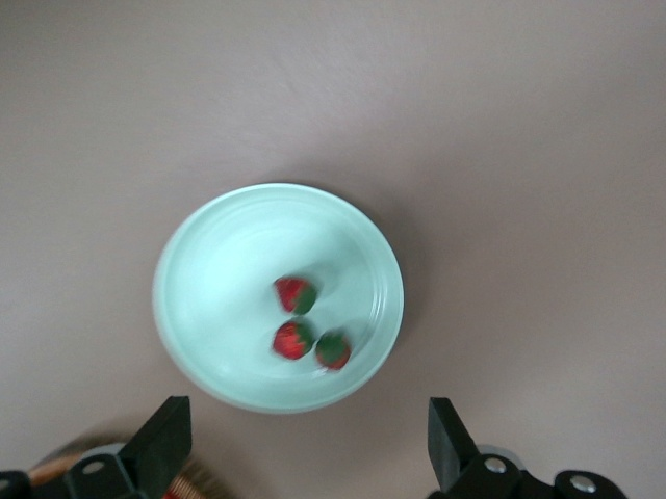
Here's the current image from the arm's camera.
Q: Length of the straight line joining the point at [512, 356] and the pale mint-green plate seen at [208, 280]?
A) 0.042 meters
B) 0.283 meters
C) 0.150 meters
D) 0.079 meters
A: B
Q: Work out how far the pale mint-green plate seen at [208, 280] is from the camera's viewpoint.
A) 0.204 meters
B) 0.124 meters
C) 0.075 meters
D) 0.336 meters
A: D
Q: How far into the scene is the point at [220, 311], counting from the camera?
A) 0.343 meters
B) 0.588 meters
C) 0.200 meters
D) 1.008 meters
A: A
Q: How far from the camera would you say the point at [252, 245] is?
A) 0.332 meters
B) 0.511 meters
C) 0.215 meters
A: A
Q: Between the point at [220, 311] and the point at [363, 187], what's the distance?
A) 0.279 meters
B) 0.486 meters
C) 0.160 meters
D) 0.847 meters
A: C
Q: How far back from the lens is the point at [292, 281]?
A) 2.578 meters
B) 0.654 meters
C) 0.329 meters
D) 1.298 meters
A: C
